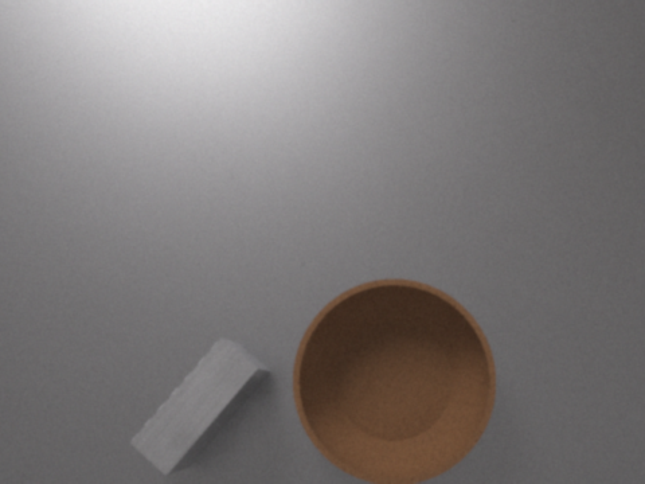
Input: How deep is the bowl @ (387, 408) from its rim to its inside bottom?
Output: About 3.3cm.
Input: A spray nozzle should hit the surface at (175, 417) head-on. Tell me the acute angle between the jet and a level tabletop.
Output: About 90 degrees.
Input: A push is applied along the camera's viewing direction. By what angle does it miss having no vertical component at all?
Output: About 78 degrees.
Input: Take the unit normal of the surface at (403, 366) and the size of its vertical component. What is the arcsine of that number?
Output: About 90 degrees.
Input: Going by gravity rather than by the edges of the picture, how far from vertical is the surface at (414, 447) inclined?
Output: About 48 degrees.
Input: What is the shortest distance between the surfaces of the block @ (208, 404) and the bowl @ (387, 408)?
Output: About 1.7cm.
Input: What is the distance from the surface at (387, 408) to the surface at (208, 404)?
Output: About 11.0cm.
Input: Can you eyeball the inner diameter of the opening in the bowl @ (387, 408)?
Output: About 10.7cm.
